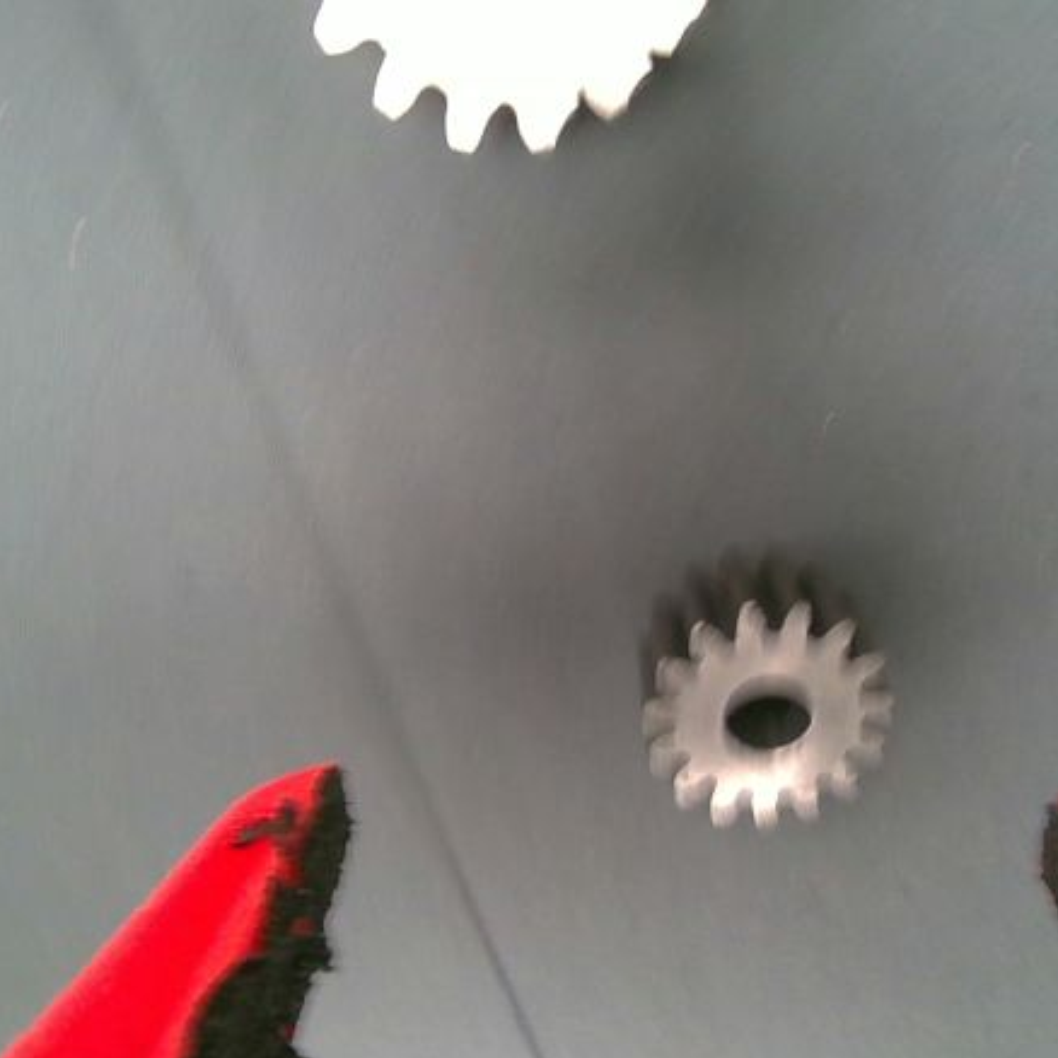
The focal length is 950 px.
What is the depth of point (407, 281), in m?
0.154
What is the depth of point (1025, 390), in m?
0.162
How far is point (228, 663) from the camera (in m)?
0.185
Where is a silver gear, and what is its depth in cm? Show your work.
Location: (800, 665)
Endpoints: (643, 714), (890, 714)
Apparent size = 890 − 643 = 247 px
True size ≈ 4.2 cm
Distance = focal length × true size ÷ apparent size = 950 × 4.2 ÷ 247 = 16.2 cm
